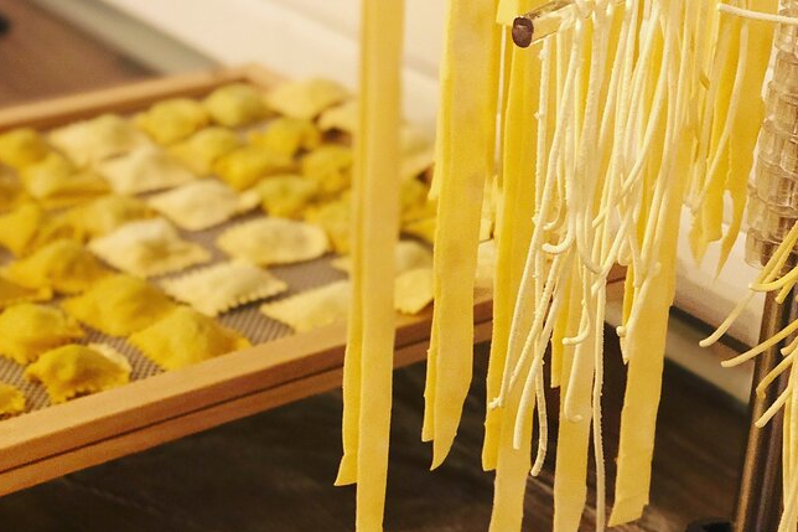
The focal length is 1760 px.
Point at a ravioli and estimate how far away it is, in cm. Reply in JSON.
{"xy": [223, 287], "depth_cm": 76.4}
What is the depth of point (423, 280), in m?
0.727
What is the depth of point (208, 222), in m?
0.831
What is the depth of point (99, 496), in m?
0.713
